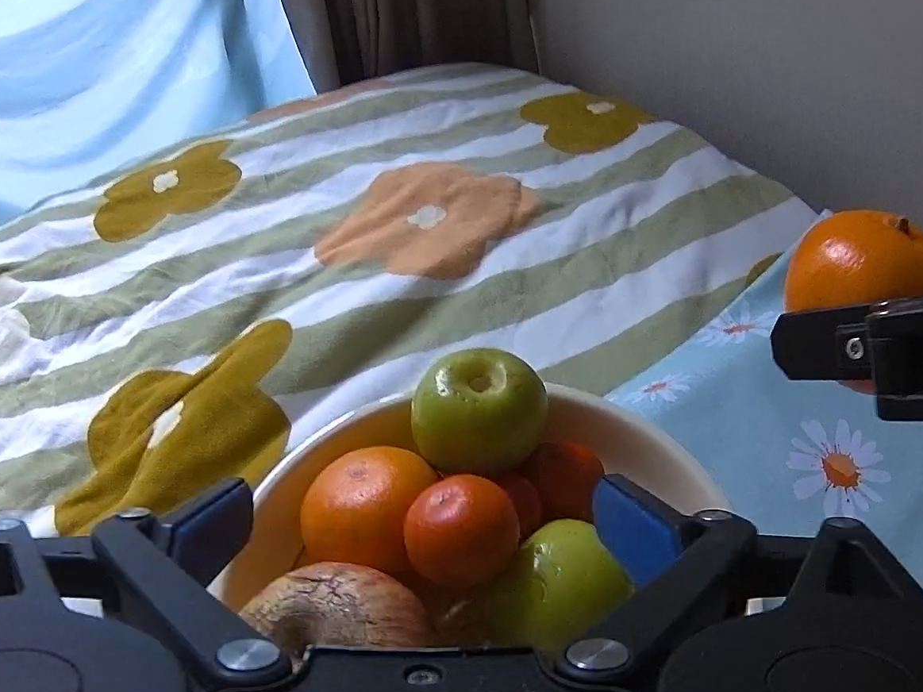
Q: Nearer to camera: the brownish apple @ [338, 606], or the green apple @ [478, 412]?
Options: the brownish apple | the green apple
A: the brownish apple
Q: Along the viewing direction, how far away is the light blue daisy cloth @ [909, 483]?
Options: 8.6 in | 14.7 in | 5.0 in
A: 8.6 in
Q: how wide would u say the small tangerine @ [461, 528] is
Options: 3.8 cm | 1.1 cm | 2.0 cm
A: 3.8 cm
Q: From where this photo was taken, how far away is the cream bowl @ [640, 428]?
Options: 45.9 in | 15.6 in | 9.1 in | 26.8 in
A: 9.1 in
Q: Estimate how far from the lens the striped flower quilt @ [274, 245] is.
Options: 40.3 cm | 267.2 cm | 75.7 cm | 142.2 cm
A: 75.7 cm
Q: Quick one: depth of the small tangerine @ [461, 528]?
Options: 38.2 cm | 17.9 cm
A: 17.9 cm
